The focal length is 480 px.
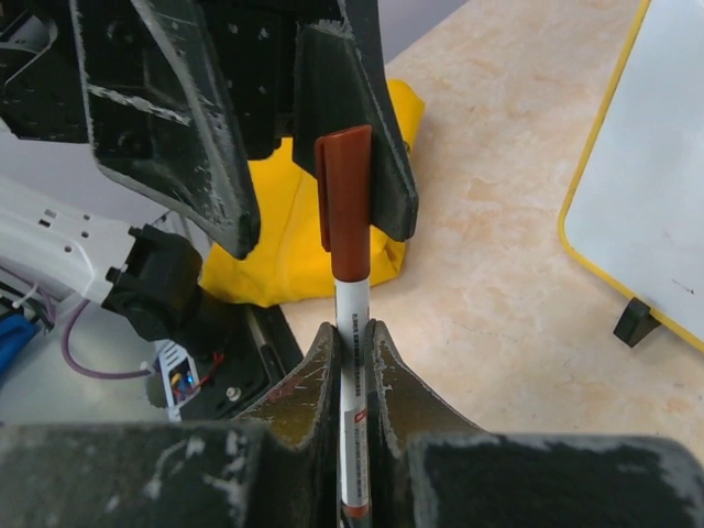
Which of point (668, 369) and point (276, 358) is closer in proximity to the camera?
point (668, 369)

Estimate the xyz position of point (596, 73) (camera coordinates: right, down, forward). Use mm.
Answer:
(264, -205, 500)

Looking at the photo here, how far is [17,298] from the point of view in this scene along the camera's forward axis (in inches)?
28.43

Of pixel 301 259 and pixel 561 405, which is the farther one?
pixel 301 259

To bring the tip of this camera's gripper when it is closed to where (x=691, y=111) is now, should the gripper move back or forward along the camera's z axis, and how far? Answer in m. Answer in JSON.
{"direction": "forward", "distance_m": 0.114}

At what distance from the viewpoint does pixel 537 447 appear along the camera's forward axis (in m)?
0.032

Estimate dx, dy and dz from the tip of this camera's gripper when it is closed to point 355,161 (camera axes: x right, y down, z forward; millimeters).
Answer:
(-1, -47, -31)

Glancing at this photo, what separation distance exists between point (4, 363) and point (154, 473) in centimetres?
85.2

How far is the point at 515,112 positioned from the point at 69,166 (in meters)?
0.598

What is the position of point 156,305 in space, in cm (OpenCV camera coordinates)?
(-17.5, 3.7, 43.3)

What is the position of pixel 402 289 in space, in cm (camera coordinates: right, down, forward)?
(4.9, 2.5, 46.1)

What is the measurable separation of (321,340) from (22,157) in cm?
69.0

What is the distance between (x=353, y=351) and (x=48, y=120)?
227 millimetres

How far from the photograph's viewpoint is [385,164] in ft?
0.402

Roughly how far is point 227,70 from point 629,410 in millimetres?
319

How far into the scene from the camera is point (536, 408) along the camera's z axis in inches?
13.39

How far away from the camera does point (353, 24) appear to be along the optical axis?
13.2cm

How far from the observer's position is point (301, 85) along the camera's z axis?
15.5cm

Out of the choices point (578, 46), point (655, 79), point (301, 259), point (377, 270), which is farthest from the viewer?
point (578, 46)

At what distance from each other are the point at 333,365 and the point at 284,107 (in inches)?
4.13

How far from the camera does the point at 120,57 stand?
138 millimetres

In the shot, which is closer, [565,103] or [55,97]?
[55,97]

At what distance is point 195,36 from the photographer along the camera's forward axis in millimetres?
112

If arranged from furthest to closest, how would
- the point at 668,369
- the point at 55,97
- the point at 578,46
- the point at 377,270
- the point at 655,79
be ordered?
1. the point at 578,46
2. the point at 377,270
3. the point at 668,369
4. the point at 655,79
5. the point at 55,97

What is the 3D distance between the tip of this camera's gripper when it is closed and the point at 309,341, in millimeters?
339

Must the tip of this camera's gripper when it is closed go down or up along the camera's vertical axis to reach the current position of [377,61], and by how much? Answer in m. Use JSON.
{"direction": "up", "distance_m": 0.078}

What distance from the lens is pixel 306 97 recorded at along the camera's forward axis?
154 millimetres
